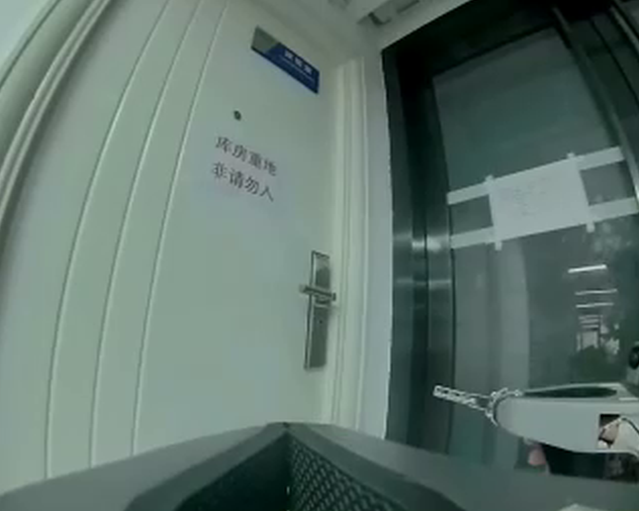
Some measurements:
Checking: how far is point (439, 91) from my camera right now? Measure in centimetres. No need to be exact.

133

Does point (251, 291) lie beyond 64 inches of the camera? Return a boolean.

False

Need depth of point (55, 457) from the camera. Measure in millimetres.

350

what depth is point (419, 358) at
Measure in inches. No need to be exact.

41

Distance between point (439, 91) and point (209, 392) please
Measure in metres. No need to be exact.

1.53

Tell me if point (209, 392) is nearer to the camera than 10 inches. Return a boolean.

False

